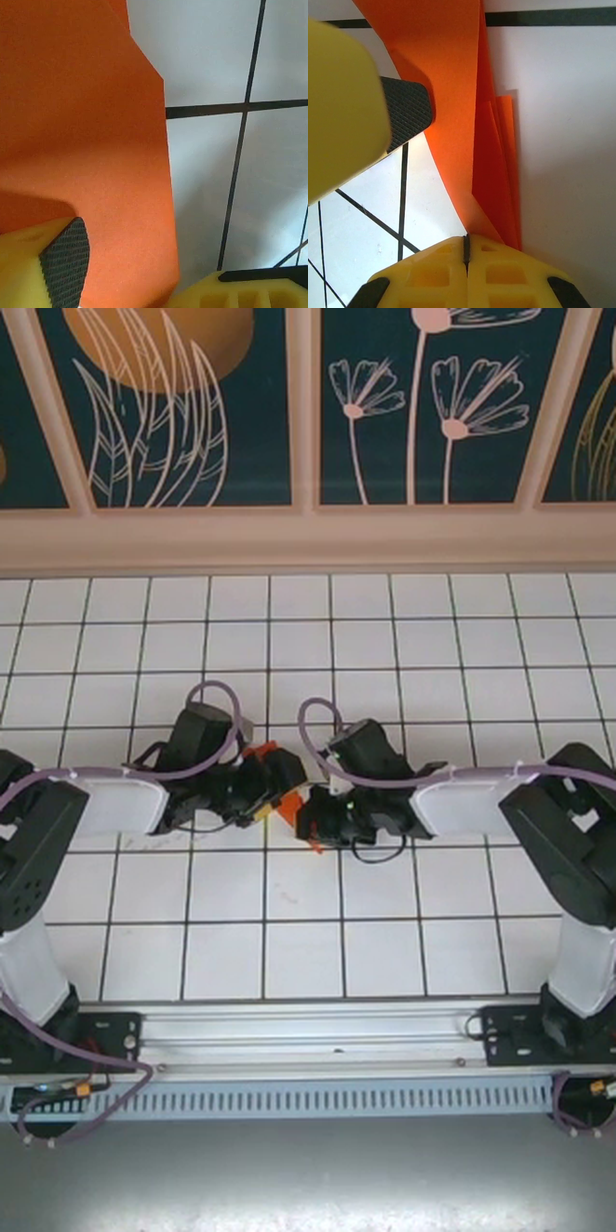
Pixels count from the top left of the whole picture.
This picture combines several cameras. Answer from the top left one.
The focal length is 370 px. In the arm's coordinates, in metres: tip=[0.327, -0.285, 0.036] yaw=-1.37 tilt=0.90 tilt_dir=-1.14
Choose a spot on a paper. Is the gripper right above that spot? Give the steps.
Paper: at (9, 61)
Where the gripper would land: (136, 202)
Error right in the picture ~ -0.029 m
Error up in the picture ~ 0.046 m
Picture right, in the arm's axes = (cos(yaw), sin(yaw)) = (cos(-1.37), sin(-1.37)) = (0.199, -0.980)
Picture up, in the arm's axes = (-sin(yaw), cos(yaw)) = (0.980, 0.199)
Move = error right * picture right + error up * picture up = -0.029 * (0.199, -0.980) + 0.046 * (0.980, 0.199) = (0.039, 0.038) m
Goal = tip + move = (0.327, -0.285) + (0.039, 0.038) = (0.366, -0.247) m
Distance to move = sqrt(0.039**2 + 0.038**2) = 0.054 m
Lined up (within 0.02 m)? 0.054 >= 0.02, so no
